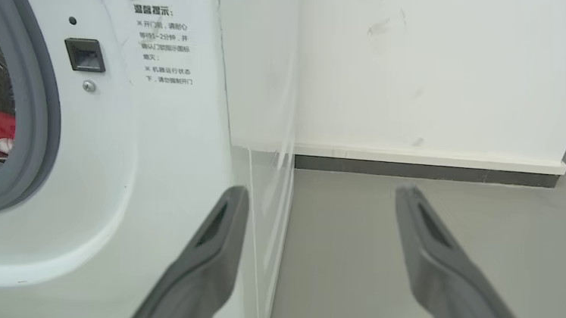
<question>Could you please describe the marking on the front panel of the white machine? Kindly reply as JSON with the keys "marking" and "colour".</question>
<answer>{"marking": "printed Chinese text", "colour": "dark grey"}</answer>
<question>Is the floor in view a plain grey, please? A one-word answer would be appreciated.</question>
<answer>Yes</answer>
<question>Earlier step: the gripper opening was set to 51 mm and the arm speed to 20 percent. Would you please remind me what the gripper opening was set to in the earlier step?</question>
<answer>The gripper opening was set to 51 mm.</answer>
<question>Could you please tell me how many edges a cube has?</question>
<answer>A cube has 12 edges.</answer>
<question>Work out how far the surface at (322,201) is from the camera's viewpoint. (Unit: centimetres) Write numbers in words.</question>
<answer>eighty-nine centimetres</answer>
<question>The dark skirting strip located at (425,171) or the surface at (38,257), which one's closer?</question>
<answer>the surface at (38,257)</answer>
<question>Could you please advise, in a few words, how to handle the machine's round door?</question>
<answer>Wait for it to unlock; never force it.</answer>
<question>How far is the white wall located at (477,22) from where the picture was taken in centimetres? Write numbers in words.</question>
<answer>seventy-four centimetres</answer>
